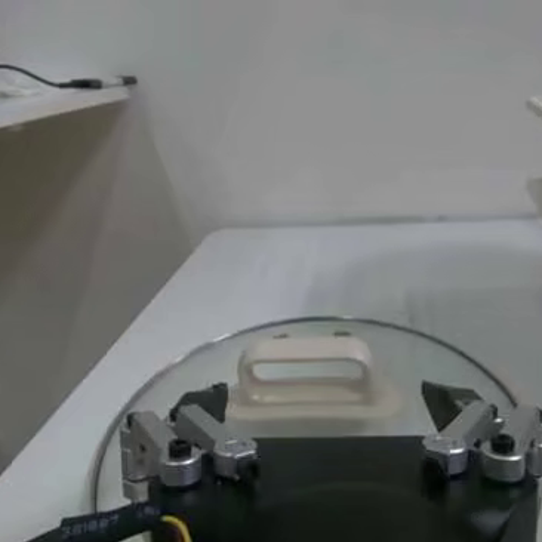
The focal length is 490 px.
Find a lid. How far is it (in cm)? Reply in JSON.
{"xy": [323, 375], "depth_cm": 32.2}
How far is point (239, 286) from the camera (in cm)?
54.6
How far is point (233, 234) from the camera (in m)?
0.698
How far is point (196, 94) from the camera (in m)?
0.657
